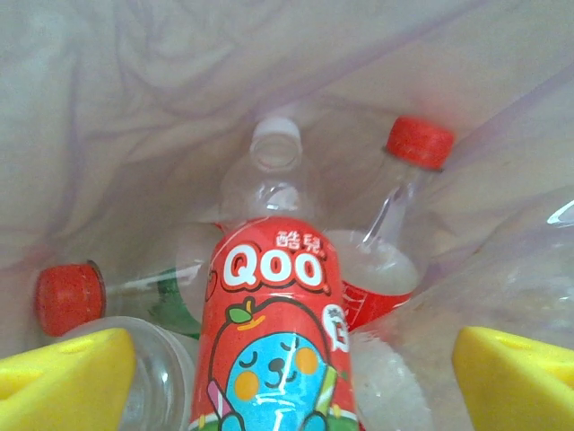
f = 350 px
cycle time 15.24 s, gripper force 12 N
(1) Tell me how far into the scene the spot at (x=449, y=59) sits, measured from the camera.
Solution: Maybe 14.2 cm.
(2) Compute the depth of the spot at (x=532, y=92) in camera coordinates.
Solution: Approximately 13.7 cm.
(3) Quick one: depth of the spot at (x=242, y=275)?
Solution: Depth: 13.7 cm.
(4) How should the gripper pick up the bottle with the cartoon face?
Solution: Close the jaws gently around its body so the thin plastic doesn't crush, then lift it straight out.
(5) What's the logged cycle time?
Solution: The logged cycle time is 15.24 s.
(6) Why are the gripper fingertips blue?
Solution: They're yellow, not blue.
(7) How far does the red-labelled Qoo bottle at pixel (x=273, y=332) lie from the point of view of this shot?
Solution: About 12.1 cm.
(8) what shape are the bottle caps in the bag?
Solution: They are short cylinders.
